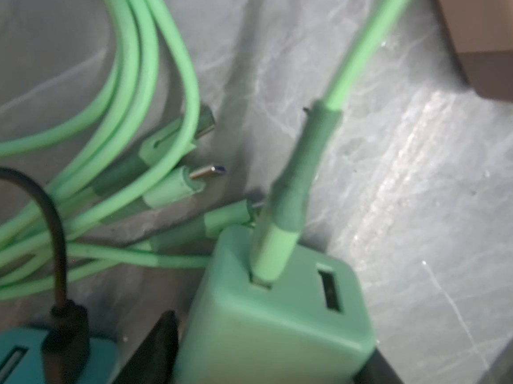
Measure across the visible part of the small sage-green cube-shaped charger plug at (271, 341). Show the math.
True size ≈ 3.9 cm
Edge pixels: (189, 313), (358, 371)
Size in pixels = √((358 - 189)² + (371 - 313)²) = 179 px
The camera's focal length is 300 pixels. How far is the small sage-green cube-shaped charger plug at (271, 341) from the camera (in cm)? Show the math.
Distance from the camera = focal length × true size / size in pixels = 300 × 3.9 / 179 = 6.5 cm
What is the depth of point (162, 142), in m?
0.08
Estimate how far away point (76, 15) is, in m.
0.07
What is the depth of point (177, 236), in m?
0.09
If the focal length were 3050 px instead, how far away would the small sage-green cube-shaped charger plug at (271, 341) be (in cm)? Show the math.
Distance from the camera = focal length × true size / size in pixels = 3050 × 3.9 / 179 = 66.5 cm
